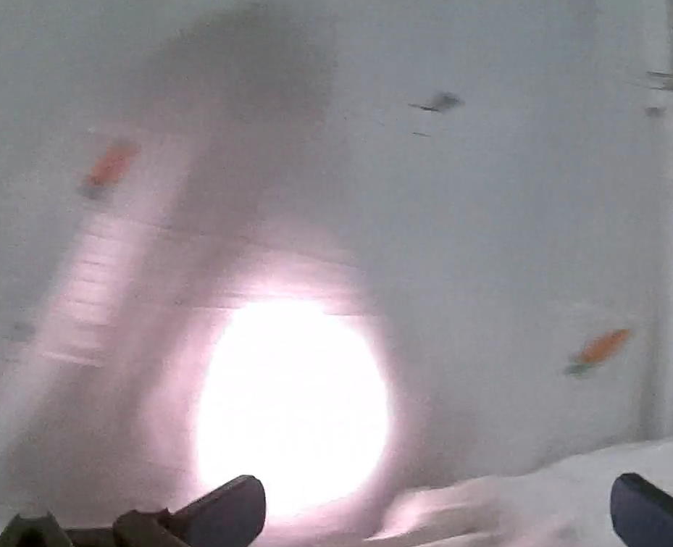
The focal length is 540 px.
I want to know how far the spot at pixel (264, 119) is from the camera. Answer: Approx. 0.433 meters
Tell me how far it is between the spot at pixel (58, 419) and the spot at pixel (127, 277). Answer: Approx. 0.174 meters
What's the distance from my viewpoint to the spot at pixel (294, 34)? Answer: Approx. 0.422 meters
